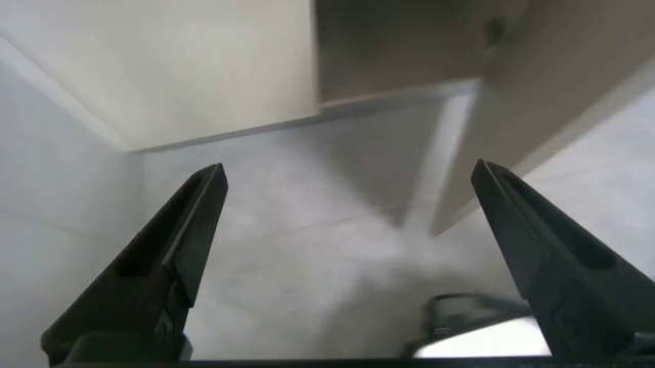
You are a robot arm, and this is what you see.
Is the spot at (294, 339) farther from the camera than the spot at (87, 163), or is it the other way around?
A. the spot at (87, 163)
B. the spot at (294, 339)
B.
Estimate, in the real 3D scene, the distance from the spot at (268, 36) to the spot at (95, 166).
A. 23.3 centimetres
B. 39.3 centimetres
B.
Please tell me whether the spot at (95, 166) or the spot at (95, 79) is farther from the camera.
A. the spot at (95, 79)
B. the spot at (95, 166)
B.
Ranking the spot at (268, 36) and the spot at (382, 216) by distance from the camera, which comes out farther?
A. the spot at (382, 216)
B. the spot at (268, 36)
A.
